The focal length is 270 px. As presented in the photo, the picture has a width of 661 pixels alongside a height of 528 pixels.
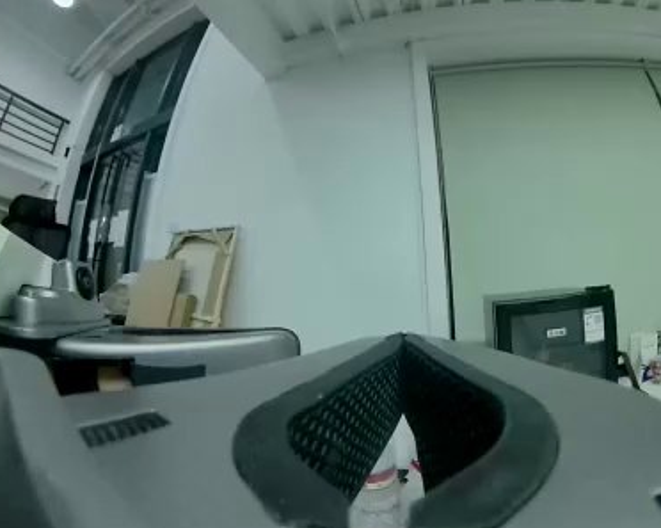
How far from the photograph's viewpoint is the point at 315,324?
5.262 ft

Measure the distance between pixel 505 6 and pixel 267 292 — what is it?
8.457 feet

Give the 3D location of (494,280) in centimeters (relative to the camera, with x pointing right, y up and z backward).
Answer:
(91.6, -12.4, -134.7)

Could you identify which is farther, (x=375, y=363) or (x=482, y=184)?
(x=482, y=184)

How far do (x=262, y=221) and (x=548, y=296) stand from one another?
1.66 metres

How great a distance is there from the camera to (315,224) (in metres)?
1.66

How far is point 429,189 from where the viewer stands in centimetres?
139.3

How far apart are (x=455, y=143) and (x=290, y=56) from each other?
4.930 feet

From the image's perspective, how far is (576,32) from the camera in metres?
0.88

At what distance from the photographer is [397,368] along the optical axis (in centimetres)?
10.6

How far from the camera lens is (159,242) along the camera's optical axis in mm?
2299

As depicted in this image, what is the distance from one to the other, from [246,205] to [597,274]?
2.33m

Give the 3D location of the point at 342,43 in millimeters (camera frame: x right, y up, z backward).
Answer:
(-7, 1605, -1596)

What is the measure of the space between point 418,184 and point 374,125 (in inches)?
20.28

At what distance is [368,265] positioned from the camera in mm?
1505

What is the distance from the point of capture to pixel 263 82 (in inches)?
78.91

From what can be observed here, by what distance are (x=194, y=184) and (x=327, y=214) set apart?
1.29m

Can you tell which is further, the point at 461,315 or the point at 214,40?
the point at 214,40

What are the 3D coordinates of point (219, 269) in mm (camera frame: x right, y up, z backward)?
(-735, -49, -1829)

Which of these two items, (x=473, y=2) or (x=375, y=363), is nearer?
(x=375, y=363)

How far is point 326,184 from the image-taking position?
1.66 m

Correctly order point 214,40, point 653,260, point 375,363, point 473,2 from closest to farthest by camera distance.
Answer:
point 375,363 < point 653,260 < point 473,2 < point 214,40

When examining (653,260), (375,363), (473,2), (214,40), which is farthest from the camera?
(214,40)
